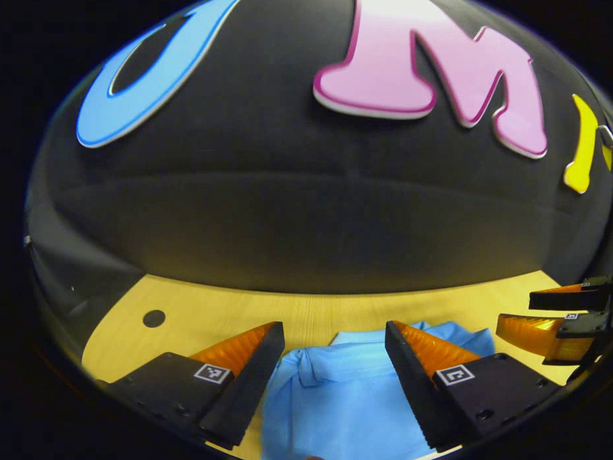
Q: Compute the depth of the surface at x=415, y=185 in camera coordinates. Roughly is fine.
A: 19 cm
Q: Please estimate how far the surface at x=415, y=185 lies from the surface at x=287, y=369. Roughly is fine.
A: 30 cm
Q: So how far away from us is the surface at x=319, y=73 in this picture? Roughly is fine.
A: 13 cm
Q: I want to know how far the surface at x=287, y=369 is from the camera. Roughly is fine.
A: 22 cm
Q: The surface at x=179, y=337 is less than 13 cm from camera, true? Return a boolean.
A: false
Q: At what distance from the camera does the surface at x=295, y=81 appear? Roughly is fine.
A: 14 cm
